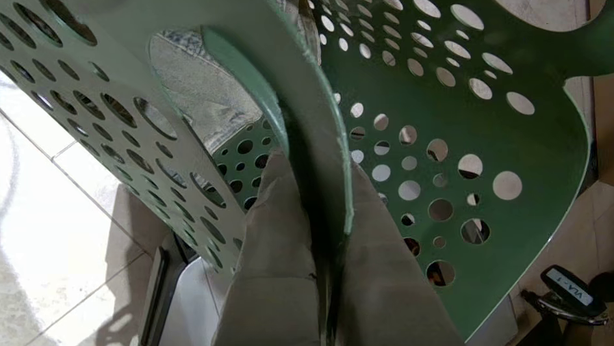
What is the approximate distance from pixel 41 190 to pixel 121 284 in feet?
0.623

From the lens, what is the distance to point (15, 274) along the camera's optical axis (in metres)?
0.567

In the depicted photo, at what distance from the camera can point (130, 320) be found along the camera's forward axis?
666 millimetres

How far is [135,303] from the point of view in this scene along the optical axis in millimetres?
662

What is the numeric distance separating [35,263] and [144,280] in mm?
160

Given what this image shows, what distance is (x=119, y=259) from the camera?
2.072ft

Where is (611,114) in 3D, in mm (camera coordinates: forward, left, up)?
(1096, -748, 143)

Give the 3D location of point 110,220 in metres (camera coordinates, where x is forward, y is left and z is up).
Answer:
(0.609, 0.295, -0.071)

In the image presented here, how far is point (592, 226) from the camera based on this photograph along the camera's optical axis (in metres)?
1.352

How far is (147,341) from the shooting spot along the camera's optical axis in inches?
18.49

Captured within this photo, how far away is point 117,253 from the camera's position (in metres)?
0.628

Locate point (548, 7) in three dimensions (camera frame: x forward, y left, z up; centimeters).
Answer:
(97.2, -52.8, 36.4)

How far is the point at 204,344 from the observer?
0.474 m

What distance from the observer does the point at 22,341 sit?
23.39 inches
